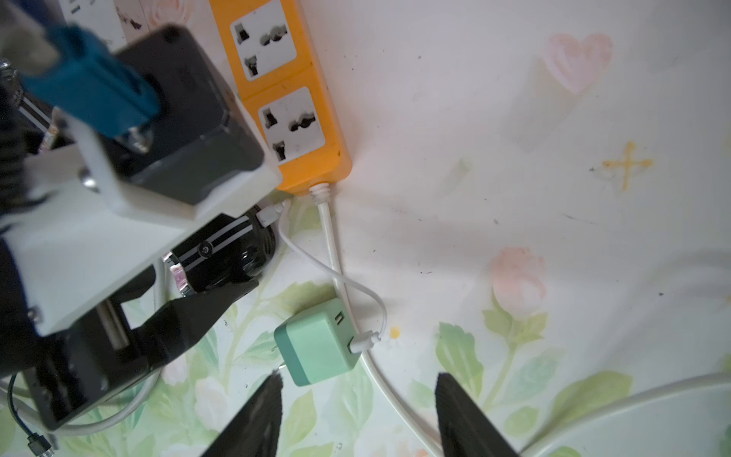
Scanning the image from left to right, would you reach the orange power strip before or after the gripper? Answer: before
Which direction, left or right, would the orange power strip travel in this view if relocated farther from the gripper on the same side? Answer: left
